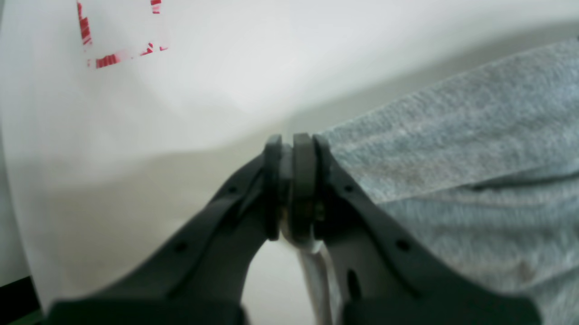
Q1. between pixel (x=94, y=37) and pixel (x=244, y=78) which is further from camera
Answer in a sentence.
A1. That's pixel (x=94, y=37).

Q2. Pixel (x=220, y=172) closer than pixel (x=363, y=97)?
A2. no

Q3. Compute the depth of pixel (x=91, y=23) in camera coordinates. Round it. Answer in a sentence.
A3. Its depth is about 10 in.

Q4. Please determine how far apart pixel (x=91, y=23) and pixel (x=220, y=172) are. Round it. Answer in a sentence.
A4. I'd say 8 in.

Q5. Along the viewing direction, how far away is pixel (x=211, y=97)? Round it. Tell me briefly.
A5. Roughly 9 in.

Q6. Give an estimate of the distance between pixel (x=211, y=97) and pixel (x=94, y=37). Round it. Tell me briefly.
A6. Looks like 6 in.

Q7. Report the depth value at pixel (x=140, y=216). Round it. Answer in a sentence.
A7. The depth is 9 in.

